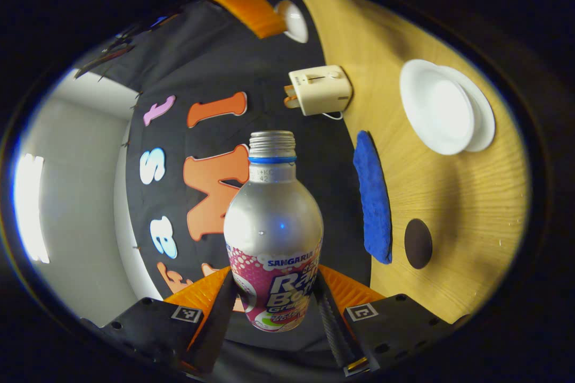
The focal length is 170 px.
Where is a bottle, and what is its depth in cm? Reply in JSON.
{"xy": [274, 219], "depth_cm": 8.2}
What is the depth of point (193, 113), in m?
0.665
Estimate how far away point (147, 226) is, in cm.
77.5
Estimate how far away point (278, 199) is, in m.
0.086
